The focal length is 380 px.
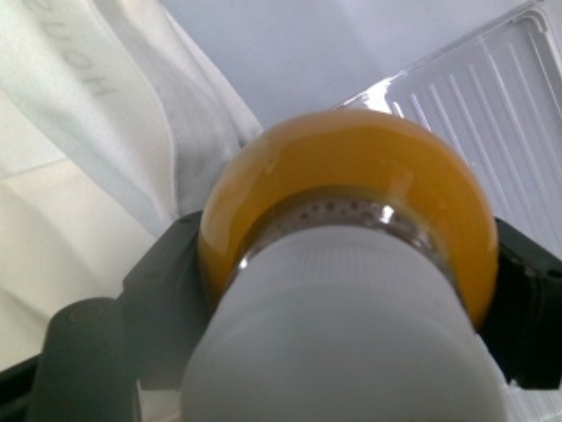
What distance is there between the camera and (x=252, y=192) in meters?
0.080

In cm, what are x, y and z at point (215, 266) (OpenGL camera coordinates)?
(-1.4, -1.2, -8.4)

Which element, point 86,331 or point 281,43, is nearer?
point 86,331

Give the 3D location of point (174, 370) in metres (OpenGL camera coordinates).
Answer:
(-0.021, -0.031, -0.075)

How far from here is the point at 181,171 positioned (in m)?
0.105

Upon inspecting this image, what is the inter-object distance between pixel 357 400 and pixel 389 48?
179 millimetres

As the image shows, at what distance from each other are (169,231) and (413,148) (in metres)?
0.061

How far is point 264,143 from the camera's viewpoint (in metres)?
0.083

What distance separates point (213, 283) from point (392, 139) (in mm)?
49

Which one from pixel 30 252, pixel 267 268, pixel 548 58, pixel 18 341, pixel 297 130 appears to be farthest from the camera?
pixel 30 252

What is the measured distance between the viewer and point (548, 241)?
19.9 centimetres

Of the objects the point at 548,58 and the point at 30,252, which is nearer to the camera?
the point at 548,58

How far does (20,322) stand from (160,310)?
0.190 metres

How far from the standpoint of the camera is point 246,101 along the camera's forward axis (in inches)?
7.88

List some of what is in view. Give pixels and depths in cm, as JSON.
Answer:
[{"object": "white cap", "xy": [352, 264], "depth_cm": 5.7}, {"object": "ribbed floor", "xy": [510, 159], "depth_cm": 19.1}]

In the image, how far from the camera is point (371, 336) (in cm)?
4.9

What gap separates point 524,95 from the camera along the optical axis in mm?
183

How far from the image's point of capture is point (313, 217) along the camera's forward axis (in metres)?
0.073
